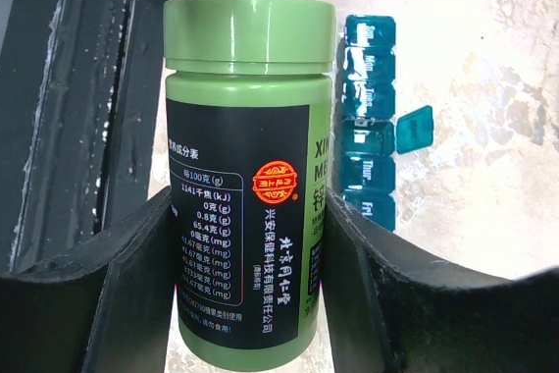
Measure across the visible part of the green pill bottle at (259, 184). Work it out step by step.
Actual size: about 4.5 cm
Edges: (171, 184), (326, 184)
Apparent size = 326 - 171 = 155 px
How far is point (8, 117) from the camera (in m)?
0.331
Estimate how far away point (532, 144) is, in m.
0.299
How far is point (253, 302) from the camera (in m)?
0.108
